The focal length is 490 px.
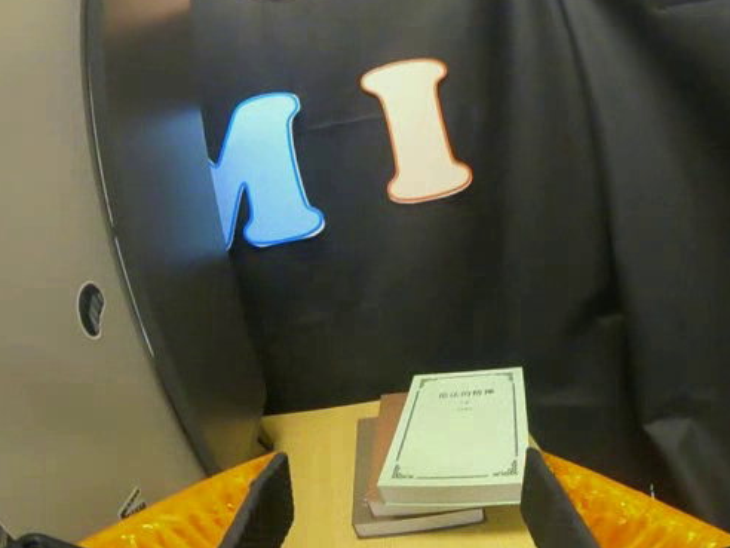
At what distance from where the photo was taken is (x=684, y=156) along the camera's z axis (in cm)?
55.1

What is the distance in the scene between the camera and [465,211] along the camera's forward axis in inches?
32.00

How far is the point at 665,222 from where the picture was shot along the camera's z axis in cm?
60.2

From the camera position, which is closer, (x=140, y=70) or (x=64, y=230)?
(x=64, y=230)

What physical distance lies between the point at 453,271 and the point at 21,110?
72.0 cm

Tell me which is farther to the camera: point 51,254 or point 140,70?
point 140,70

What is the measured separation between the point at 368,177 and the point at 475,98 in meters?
0.258

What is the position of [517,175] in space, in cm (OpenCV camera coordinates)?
(27.2, -20.0, 79.9)

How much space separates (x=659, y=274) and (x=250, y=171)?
700 mm

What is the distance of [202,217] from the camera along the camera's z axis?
0.582 metres

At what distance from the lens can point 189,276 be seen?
19.38 inches

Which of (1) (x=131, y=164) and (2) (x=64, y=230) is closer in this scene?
(2) (x=64, y=230)

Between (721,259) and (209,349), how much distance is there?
689 millimetres

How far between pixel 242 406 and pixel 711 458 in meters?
0.703

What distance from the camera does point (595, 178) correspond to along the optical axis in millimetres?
713

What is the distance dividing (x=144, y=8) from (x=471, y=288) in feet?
2.347

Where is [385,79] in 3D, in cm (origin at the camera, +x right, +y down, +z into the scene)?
(3.1, -39.4, 77.7)

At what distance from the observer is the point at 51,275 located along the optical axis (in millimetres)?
271

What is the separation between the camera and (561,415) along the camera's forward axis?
2.671 feet

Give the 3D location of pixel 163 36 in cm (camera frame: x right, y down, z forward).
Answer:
(-25.0, -32.0, 46.4)

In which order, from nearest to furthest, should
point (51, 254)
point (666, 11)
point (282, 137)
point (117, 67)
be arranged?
point (51, 254) → point (117, 67) → point (666, 11) → point (282, 137)

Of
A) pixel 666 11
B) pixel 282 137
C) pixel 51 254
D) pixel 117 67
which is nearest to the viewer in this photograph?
pixel 51 254

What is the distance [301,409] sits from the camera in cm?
85.5
